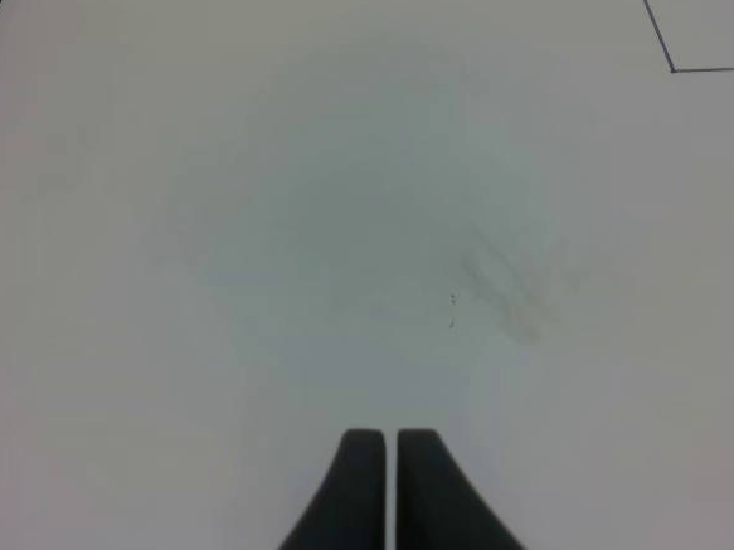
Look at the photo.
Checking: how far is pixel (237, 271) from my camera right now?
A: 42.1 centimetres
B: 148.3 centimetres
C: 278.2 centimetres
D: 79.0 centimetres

A

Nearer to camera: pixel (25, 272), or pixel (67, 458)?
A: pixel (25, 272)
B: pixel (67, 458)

B

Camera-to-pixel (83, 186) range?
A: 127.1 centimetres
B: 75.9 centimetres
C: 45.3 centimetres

C

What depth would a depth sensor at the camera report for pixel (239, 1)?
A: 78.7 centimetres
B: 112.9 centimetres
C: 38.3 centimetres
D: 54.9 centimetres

D

